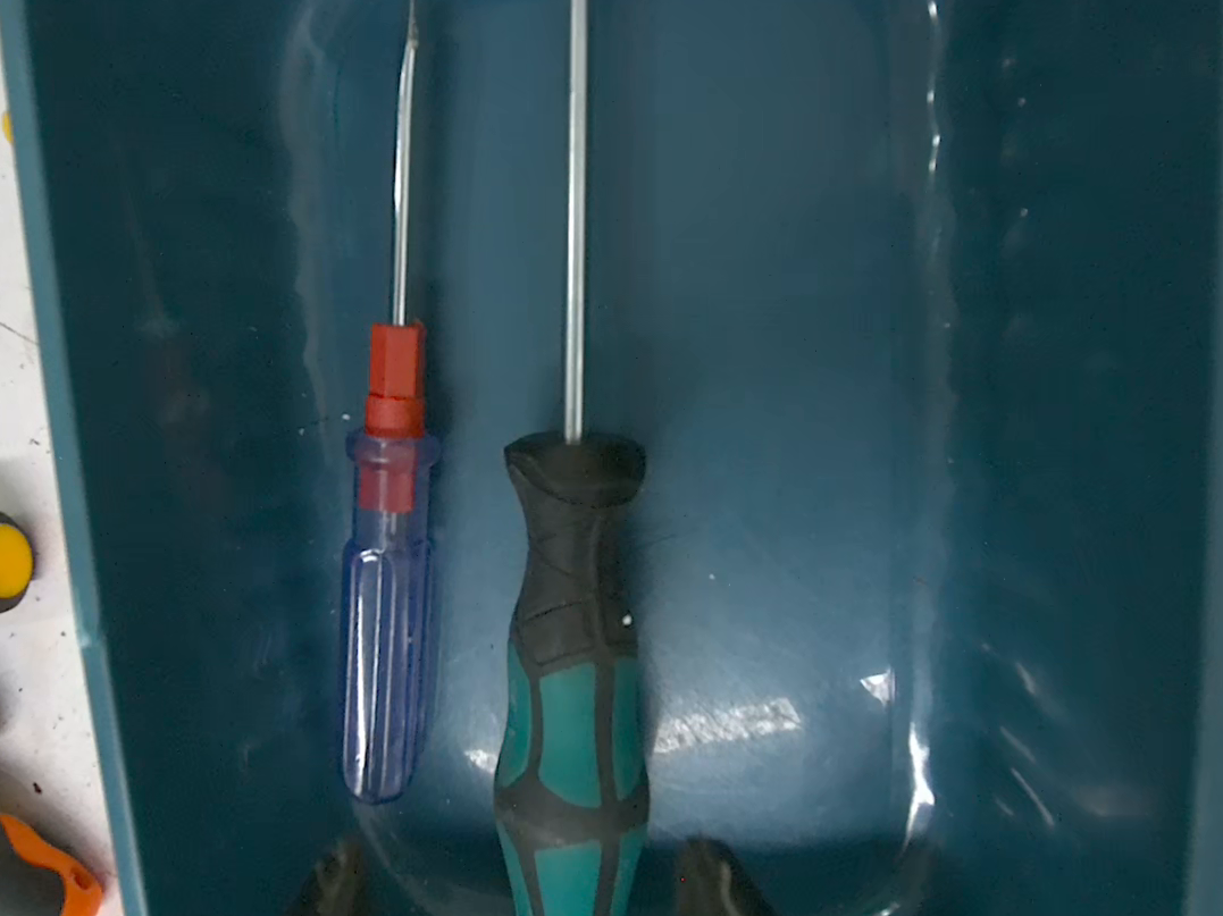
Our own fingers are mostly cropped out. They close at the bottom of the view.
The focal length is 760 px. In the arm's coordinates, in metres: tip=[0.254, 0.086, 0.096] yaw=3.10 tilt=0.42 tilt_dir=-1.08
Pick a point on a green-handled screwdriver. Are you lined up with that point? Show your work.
Green-handled screwdriver: pixel (575, 686)
Going straight down, the gripper lands at: (584, 703)
Gap right in the image ≈ -0.002 m
Gap up in the image ≈ 0.003 m
Image right, in the arm's axes = (cos(yaw), sin(yaw)) = (cos(3.10), sin(3.10)) = (-0.999, 0.042)
Image up, in the arm's axes = (-sin(yaw), cos(yaw)) = (-0.042, -0.999)
Move = gap right × image right + gap up × image up = -0.002 × (-0.999, 0.042) + 0.003 × (-0.042, -0.999) = (0.002, -0.003) m
Goal = tip + move = (0.254, 0.086) + (0.002, -0.003) = (0.256, 0.083) m
Length of the move = √(0.002² + (-0.003)²) = 0.004 m
Lined up (within 0.02 m)? 0.004 < 0.02, so yes
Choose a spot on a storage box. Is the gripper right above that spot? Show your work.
Storage box: pixel (166, 379)
Going straight down, the gripper lands at: (584, 703)
Gap right in the image ≈ -0.078 m
Gap up in the image ≈ 0.058 m
Image right, in the arm's axes = (cos(yaw), sin(yaw)) = (cos(3.10), sin(3.10)) = (-0.999, 0.042)
Image up, in the arm's axes = (-sin(yaw), cos(yaw)) = (-0.042, -0.999)
Move = gap right × image right + gap up × image up = -0.078 × (-0.999, 0.042) + 0.058 × (-0.042, -0.999) = (0.075, -0.061) m
Goal = tip + move = (0.254, 0.086) + (0.075, -0.061) = (0.329, 0.025) m
Length of the move = √(0.075² + (-0.061)²) = 0.097 m
Lined up (within 0.02 m)? 0.097 ≥ 0.02, so no
